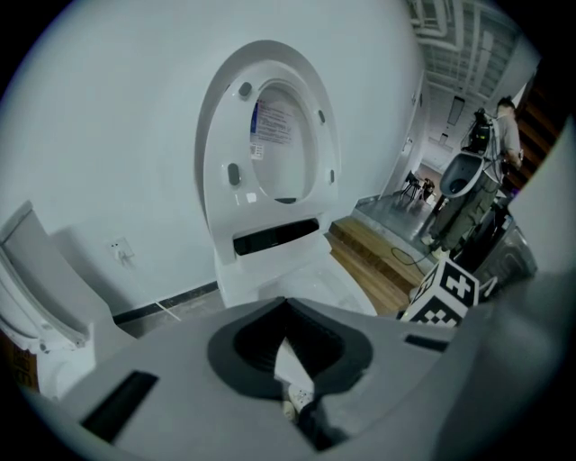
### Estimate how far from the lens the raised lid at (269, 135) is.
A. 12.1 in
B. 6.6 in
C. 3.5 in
A. 12.1 in

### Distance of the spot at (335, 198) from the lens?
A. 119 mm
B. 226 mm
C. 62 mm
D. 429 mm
D. 429 mm

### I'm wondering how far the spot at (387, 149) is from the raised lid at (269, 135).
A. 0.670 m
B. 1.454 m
B. 1.454 m

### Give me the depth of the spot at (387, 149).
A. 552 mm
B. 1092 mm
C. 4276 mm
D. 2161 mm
B. 1092 mm

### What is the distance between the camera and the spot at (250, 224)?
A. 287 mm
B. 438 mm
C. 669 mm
A. 287 mm

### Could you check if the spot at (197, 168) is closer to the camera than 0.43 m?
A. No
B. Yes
B. Yes

